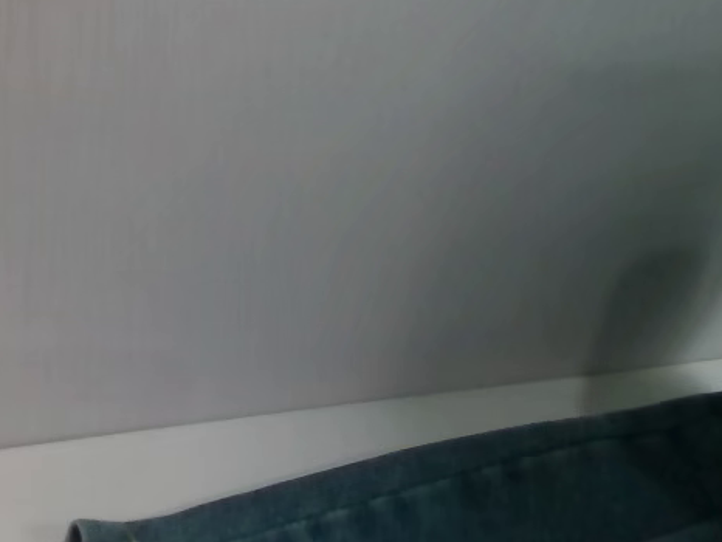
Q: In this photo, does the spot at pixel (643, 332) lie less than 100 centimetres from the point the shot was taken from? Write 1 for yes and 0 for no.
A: 1
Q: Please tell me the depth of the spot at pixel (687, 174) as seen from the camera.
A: 38.4 centimetres
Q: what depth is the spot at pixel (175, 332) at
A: 33.1 centimetres
